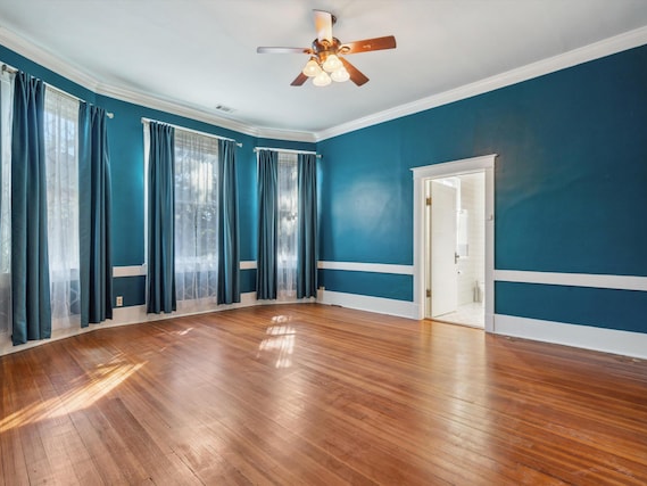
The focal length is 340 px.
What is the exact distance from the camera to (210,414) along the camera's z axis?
2.22 m

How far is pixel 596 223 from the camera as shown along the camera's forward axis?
3480 millimetres

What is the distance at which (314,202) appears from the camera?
6294 millimetres

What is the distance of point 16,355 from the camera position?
10.9ft

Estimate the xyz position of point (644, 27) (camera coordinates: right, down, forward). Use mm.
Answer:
(3018, -2021, 3157)

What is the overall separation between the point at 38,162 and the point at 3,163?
261 mm

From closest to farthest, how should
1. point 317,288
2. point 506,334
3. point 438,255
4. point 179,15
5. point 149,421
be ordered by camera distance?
1. point 149,421
2. point 179,15
3. point 506,334
4. point 438,255
5. point 317,288

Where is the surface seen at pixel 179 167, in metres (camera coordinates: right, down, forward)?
(-2.15, -1.11, 5.03)

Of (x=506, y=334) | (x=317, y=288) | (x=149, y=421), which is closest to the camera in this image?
(x=149, y=421)

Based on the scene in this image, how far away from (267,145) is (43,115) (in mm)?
3322

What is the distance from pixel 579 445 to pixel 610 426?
15.4 inches

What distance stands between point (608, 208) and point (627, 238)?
332mm

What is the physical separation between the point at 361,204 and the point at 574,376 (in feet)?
12.2

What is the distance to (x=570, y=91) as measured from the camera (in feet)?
12.0

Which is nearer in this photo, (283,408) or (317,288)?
(283,408)

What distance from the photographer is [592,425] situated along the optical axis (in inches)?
81.5

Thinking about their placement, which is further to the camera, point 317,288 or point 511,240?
point 317,288

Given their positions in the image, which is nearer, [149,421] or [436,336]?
[149,421]

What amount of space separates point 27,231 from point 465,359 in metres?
4.52

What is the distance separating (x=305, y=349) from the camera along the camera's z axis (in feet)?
11.7

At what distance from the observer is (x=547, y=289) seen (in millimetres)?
3780

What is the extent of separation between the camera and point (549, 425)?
2070 millimetres

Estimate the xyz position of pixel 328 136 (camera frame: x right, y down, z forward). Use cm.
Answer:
(9, -198, 627)
